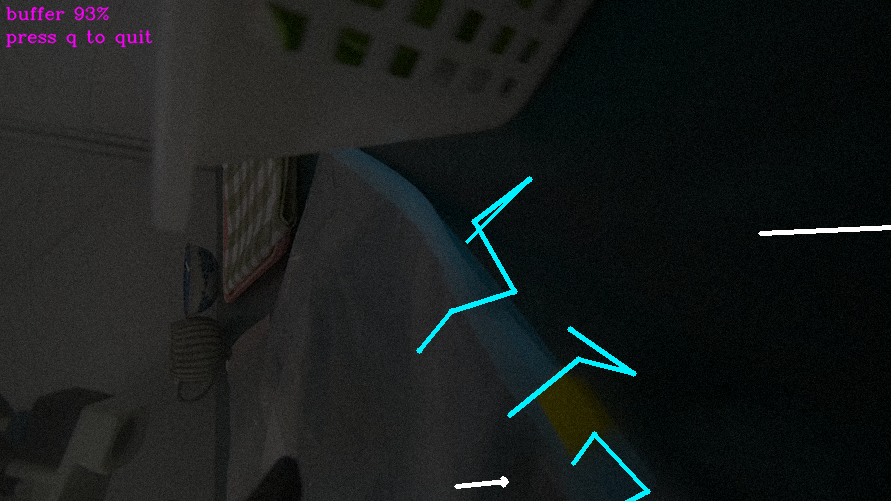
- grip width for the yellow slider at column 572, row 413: 1.5 centimeters
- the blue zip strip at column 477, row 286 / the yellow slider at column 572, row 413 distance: 5.0 centimeters
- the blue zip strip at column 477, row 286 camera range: 13.8 centimeters
